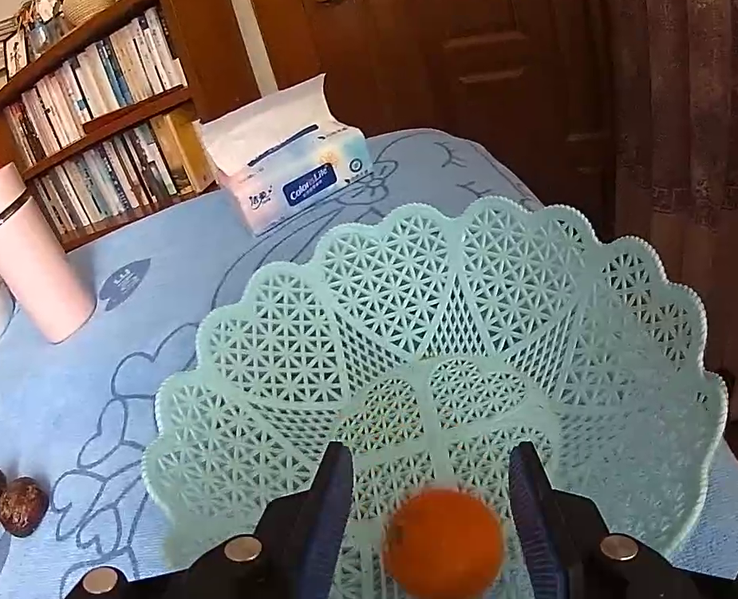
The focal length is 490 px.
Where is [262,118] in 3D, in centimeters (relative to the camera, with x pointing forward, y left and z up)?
(40.8, 9.7, 16.0)

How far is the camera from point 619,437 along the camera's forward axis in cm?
15.7

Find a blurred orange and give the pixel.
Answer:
(442, 545)

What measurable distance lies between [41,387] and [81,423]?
9.3 cm

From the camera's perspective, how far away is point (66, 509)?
229 mm

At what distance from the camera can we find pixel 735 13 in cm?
43.2

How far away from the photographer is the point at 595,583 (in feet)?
0.209

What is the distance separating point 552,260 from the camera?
21.6 cm

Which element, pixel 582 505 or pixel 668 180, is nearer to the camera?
pixel 582 505

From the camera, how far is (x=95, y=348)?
1.156 feet

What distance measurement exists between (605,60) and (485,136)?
340 millimetres

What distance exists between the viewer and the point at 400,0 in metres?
0.940

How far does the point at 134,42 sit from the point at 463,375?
1138 millimetres

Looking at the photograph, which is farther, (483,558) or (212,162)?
(212,162)

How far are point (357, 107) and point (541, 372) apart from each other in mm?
1037

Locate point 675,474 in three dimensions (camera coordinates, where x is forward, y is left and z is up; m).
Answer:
(0.115, -0.088, -0.050)

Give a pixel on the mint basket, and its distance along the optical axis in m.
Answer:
(513, 305), 0.230 m

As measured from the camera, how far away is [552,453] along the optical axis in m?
0.179

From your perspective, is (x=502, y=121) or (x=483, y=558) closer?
(x=483, y=558)
